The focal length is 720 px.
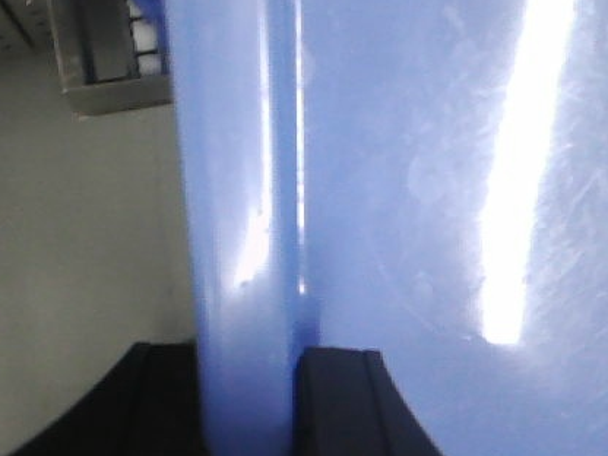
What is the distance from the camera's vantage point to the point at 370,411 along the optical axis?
0.307 feet

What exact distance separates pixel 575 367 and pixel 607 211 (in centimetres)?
3.8

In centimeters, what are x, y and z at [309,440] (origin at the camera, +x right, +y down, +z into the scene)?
(0.1, 2.6, 8.9)

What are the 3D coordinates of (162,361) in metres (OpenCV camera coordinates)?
(-0.020, 0.019, 0.102)

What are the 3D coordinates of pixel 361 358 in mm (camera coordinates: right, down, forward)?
(8, 19, 108)

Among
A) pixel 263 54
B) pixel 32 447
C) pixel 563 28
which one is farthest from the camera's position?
pixel 563 28

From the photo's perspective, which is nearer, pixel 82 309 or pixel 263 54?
pixel 263 54

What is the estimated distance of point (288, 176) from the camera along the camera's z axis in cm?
10.5

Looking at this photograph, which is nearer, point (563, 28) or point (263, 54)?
point (263, 54)

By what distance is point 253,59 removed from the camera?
0.099m

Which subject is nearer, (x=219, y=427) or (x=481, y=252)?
(x=219, y=427)

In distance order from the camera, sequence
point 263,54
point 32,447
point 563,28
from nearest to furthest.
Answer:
point 32,447, point 263,54, point 563,28

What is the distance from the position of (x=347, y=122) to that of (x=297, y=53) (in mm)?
16

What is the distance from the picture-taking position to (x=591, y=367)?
17.7 cm

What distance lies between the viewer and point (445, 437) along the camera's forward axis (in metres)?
0.167

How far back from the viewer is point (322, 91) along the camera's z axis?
13.2cm

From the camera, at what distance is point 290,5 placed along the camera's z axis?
0.120 metres

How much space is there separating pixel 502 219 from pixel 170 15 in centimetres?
9.0

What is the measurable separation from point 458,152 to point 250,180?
5.8 centimetres

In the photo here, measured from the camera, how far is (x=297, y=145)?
4.70 inches

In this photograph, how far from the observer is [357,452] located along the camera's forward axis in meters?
0.084

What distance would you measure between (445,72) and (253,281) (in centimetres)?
6.0
